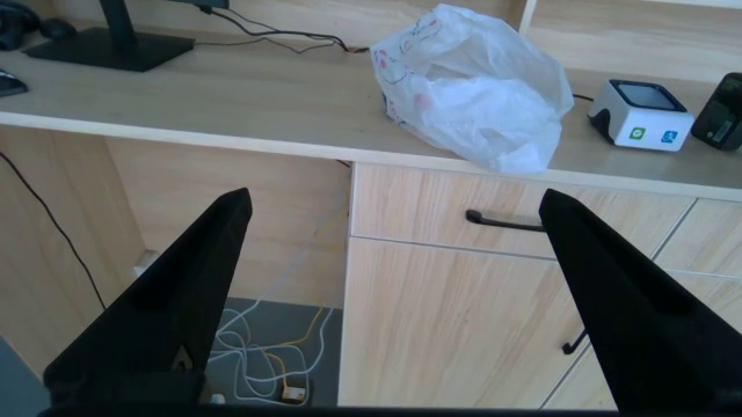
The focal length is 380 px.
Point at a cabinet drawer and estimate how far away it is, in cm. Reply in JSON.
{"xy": [462, 319], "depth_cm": 66.6}
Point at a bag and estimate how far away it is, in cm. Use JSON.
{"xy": [478, 92], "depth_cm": 42.8}
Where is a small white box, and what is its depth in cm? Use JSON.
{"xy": [638, 115], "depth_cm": 52.7}
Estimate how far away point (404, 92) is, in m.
0.45
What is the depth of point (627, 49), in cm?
84.0
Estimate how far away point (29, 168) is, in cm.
82.4
